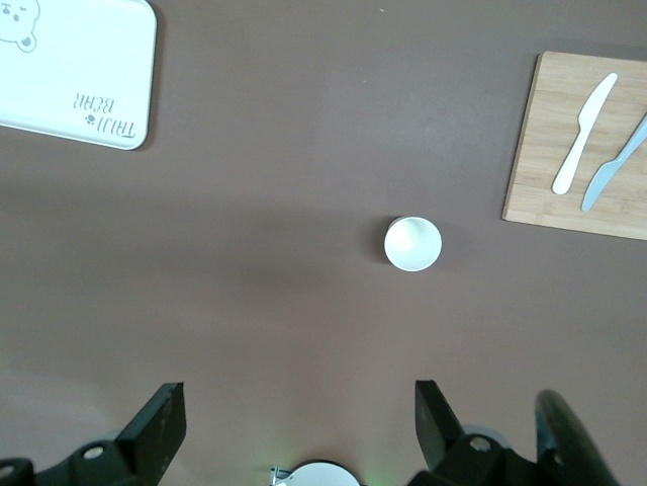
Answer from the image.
Q: Does the right half of the photo contain less or more of the tray at pixel (75, 56) than the left half?
A: Less
Q: The tray at pixel (75, 56) would linger in the frame longest under a pan in which direction, left or right?
A: Left
